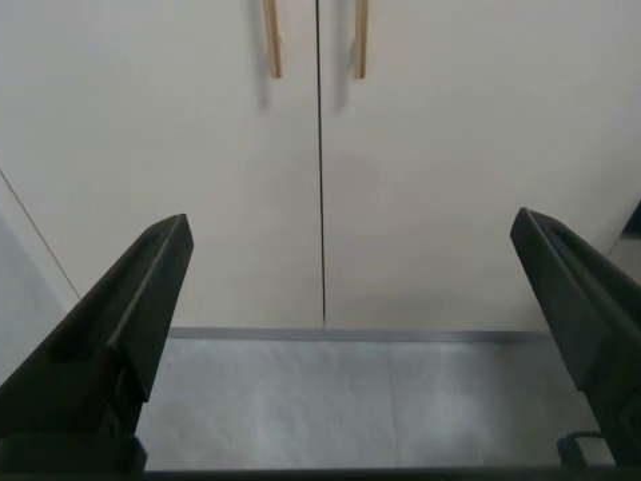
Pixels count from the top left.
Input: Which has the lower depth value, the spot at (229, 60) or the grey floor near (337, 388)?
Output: spot at (229, 60)
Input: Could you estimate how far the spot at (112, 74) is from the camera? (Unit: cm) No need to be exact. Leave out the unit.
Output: 43
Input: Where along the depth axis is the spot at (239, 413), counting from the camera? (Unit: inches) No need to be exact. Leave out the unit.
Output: 29
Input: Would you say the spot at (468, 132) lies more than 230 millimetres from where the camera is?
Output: yes
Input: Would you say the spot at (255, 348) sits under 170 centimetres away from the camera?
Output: yes
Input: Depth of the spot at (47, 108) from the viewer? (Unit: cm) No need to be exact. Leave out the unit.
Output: 46
